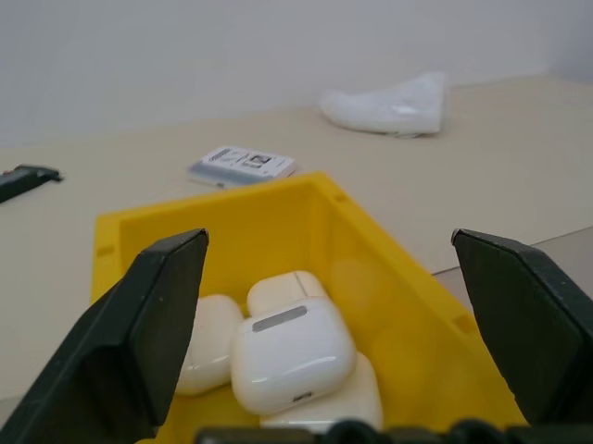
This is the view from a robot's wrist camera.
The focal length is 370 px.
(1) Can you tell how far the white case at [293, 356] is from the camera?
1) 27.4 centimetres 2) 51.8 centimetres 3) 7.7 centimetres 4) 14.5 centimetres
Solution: 4
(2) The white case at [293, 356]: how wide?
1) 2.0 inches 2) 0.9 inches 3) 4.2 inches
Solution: 1
